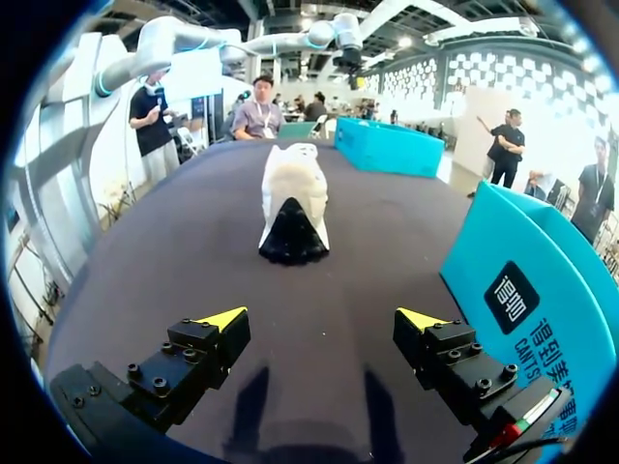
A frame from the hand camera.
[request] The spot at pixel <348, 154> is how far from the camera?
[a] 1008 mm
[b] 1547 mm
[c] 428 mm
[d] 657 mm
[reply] d
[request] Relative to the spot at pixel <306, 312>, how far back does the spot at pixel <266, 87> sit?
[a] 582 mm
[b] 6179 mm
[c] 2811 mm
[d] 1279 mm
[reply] d
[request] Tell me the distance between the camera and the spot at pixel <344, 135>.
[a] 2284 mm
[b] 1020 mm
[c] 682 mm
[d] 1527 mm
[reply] c
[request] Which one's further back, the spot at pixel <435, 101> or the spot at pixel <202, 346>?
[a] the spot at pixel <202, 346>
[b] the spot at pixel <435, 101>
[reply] b
